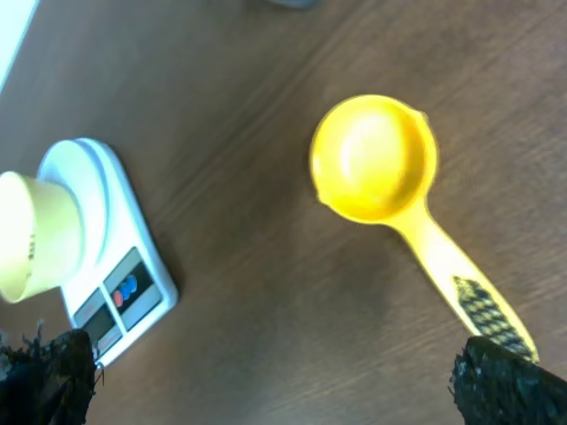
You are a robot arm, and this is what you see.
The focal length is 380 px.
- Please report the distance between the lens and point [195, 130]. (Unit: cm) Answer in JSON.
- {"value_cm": 32.2}
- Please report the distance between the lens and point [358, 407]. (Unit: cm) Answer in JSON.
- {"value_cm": 23.3}
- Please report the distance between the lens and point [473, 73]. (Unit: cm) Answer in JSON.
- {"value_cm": 19.8}
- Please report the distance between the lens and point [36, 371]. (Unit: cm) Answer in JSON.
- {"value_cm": 7.3}
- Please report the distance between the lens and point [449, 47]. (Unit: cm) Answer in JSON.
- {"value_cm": 20.5}
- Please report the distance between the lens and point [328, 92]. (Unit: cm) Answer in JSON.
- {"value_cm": 24.8}
